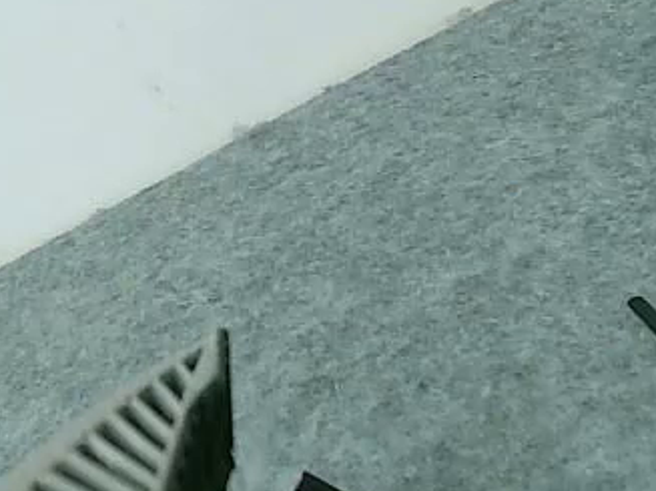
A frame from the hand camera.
(1) What's the difference between how far the surface at (257, 239) is and how far the surface at (616, 159) is from the camera, in cm? Return JSON.
Solution: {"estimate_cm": 5.1}
(2) distance from the surface at (390, 433) to the surface at (237, 285), in cm? Return JSON.
Solution: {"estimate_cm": 10.5}
(3) Of the two, the surface at (390, 433) and the surface at (237, 285), which one is farther back? Return JSON.
Solution: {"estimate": "surface at (237, 285)"}
(4) How far is the surface at (646, 253) from where the picture was taken, in cm? Return JSON.
Solution: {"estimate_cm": 27.1}
